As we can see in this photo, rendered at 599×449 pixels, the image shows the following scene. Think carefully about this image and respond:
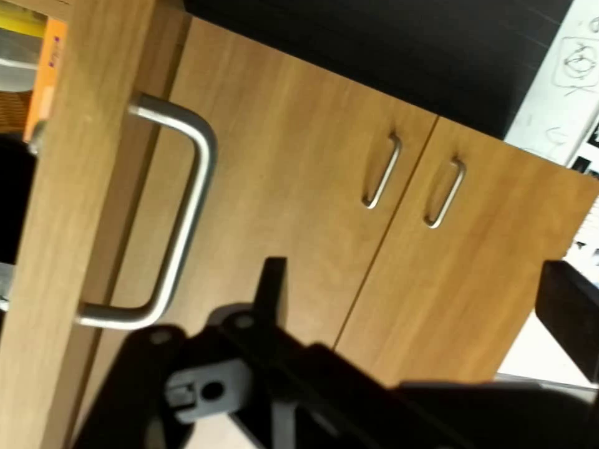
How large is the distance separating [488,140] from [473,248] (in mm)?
168

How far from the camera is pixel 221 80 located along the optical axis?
536 millimetres

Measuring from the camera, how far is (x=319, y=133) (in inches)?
22.95

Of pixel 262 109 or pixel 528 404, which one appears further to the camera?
pixel 262 109

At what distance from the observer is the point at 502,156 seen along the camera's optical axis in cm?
64.6

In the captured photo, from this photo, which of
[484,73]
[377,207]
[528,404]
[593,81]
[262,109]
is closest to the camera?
[528,404]

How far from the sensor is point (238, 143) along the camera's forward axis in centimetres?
56.6

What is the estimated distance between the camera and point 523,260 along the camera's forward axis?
72.7 centimetres

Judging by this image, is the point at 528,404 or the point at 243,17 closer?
the point at 528,404

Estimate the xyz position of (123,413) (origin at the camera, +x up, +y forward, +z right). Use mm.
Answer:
(-34, 86, -32)

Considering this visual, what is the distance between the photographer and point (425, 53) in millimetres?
1148

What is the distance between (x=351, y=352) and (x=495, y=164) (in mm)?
359

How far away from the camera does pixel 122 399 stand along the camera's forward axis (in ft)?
0.292

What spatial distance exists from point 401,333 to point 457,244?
16.9 centimetres

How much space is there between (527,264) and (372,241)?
11.25 inches

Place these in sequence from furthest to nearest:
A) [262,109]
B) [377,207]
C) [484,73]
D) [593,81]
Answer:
[484,73], [593,81], [377,207], [262,109]

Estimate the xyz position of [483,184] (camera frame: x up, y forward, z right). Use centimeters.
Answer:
(5.8, 65.5, 27.1)

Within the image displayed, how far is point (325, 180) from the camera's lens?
60.6 centimetres

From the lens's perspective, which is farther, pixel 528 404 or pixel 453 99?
pixel 453 99

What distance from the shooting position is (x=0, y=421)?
327 millimetres

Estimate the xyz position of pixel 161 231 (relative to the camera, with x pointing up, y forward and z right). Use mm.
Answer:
(-8, 586, -171)

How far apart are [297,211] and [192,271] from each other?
0.159 meters
